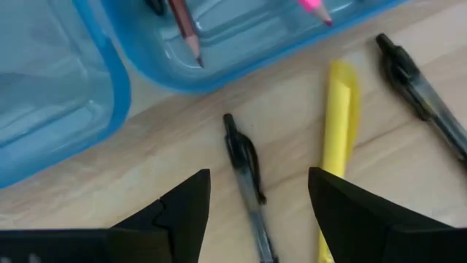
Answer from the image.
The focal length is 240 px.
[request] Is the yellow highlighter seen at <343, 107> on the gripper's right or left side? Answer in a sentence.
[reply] Compared with the jaws, the yellow highlighter seen at <343, 107> is off to the right.
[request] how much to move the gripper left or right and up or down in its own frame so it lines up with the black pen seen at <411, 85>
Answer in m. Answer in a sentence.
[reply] To line the gripper up with the black pen seen at <411, 85> in its own frame, it should move 0.082 m to the right and 0.038 m up.
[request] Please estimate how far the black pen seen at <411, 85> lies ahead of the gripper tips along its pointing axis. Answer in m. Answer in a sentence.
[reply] In the gripper's forward direction, the gap from the tips to the black pen seen at <411, 85> measures 0.027 m.
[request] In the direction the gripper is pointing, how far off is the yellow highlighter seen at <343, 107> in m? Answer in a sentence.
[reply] The forward distance from the fingertips along the approach axis to the yellow highlighter seen at <343, 107> is 0.020 m.
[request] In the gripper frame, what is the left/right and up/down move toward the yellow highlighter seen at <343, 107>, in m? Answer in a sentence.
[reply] Aligning the claw with the yellow highlighter seen at <343, 107> in the tool frame takes 0.044 m to the right and 0.028 m up.
